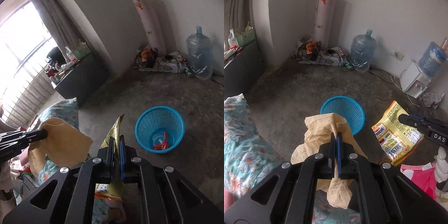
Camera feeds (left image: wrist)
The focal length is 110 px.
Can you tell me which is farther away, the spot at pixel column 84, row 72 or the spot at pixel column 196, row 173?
the spot at pixel column 84, row 72
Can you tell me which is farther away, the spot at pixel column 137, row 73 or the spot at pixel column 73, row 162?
the spot at pixel column 137, row 73
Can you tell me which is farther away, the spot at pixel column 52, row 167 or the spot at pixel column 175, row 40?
the spot at pixel column 175, row 40
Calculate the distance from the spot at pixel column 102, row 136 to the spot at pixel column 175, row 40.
125.7 centimeters
